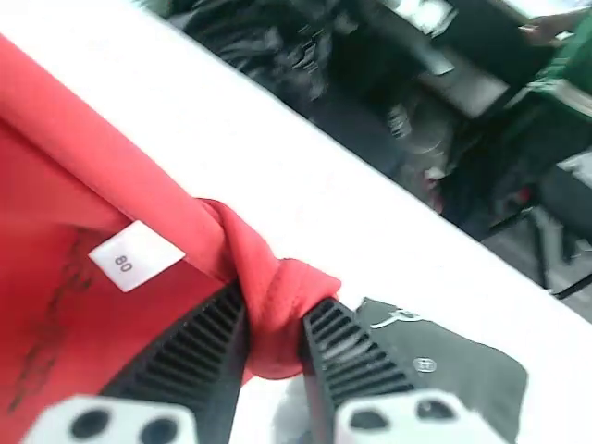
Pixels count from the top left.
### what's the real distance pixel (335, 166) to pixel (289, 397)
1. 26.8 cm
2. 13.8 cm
1

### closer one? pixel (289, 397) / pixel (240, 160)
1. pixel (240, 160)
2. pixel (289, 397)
2

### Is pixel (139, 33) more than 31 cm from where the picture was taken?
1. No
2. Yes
2

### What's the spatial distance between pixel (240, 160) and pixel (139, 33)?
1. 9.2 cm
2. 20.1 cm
2

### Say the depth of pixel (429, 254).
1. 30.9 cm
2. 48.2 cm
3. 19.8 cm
2

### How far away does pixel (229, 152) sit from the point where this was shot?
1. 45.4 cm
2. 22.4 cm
1

